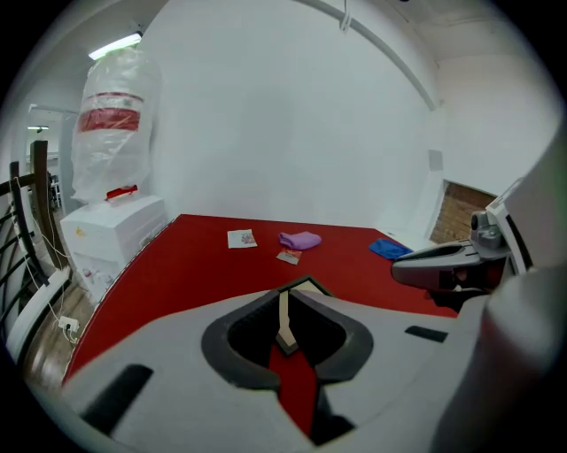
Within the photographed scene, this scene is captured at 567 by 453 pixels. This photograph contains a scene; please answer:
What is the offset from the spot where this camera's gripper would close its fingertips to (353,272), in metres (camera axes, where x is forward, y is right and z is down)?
(0.250, 0.200, 0.085)

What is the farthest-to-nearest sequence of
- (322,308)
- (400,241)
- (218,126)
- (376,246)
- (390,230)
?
1. (390,230)
2. (400,241)
3. (376,246)
4. (218,126)
5. (322,308)

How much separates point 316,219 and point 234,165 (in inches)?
18.74

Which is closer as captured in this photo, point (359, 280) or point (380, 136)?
point (359, 280)

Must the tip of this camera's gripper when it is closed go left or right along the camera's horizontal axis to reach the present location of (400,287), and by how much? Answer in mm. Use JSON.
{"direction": "right", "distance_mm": 342}

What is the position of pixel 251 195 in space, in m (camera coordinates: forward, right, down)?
(0.561, -0.142, -0.130)

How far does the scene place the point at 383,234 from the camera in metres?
0.77

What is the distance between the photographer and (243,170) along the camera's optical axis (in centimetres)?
51.4

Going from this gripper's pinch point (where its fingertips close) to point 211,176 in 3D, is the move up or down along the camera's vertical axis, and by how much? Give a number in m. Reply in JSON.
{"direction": "up", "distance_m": 0.254}

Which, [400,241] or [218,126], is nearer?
[218,126]

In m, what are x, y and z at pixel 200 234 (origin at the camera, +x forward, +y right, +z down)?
(0.393, -0.270, 0.030)

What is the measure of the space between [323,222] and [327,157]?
1.112ft

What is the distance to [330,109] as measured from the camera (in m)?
0.49

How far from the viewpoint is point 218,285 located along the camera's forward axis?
0.24 meters

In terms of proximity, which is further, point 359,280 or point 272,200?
point 272,200

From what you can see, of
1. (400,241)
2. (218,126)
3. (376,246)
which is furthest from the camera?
(400,241)

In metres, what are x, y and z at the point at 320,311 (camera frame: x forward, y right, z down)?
(0.066, 0.020, 0.048)

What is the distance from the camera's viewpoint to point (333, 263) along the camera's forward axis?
0.39 meters

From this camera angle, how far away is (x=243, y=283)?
0.26 meters

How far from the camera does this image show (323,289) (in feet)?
0.87

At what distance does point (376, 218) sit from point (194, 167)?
1097 millimetres

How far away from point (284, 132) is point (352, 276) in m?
0.59

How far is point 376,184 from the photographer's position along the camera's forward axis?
721 mm

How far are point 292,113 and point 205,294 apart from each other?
2.240 feet

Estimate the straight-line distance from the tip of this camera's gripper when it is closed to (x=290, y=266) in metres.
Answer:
0.24

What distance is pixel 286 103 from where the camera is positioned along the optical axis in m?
0.45

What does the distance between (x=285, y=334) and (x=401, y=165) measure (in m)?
1.18
